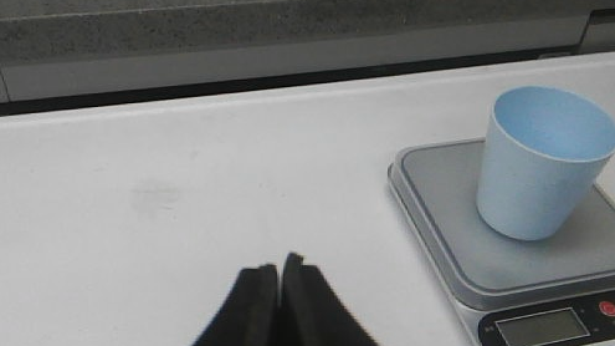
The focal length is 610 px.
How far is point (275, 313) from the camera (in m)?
0.110
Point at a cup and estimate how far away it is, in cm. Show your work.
Location: (552, 140)
Edge pixels: (532, 239), (562, 90)
Size in pixels = √((562 - 532)² + (239 - 90)²) = 152 px
Physical size ≈ 9.9 cm
Depth = focal length · physical size / size in pixels = 610 · 9.9 / 152 = 39.7 cm
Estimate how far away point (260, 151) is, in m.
0.537
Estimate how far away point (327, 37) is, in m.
0.587
